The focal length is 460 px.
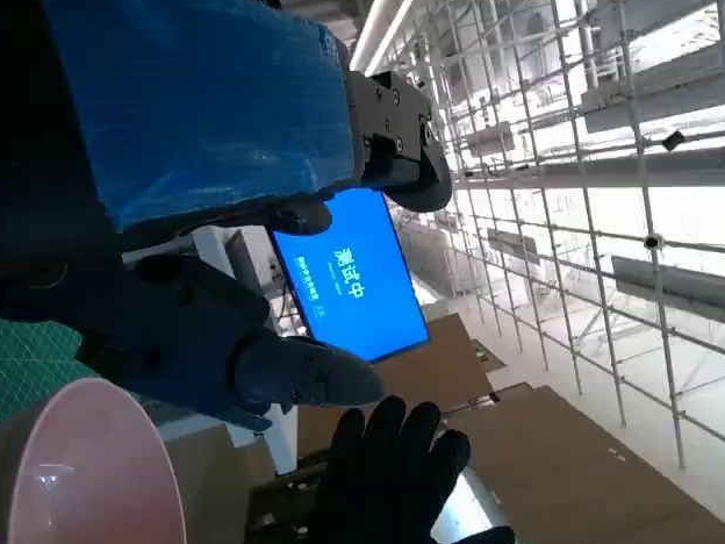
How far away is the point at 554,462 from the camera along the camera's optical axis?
9.557 feet

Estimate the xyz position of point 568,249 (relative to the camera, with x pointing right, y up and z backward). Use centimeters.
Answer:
(179.3, 19.7, -394.4)

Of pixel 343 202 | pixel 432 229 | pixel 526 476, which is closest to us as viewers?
pixel 343 202

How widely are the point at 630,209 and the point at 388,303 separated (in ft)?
8.53

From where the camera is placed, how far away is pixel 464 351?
3.99 metres

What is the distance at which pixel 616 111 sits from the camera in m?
3.01

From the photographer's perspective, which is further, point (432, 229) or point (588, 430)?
point (432, 229)

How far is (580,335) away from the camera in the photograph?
3.97 meters

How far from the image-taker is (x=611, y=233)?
134.45 inches

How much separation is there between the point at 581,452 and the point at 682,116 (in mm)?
2124

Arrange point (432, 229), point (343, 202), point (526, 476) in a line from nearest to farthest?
point (343, 202)
point (526, 476)
point (432, 229)

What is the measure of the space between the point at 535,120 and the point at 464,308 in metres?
2.55

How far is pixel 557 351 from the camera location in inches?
168.48

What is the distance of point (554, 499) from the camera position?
2.64 meters

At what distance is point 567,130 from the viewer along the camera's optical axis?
140.27 inches

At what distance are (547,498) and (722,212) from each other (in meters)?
1.91

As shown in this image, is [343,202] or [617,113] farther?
[617,113]

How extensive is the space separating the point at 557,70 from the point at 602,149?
32.42 inches

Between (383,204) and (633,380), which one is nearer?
(383,204)

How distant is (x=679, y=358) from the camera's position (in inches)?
123.61

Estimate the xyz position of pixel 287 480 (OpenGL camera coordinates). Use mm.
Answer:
(-552, -1537, -3338)

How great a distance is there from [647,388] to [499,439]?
1198 mm

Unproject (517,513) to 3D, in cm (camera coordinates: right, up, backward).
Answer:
(90.0, -139.9, -261.5)
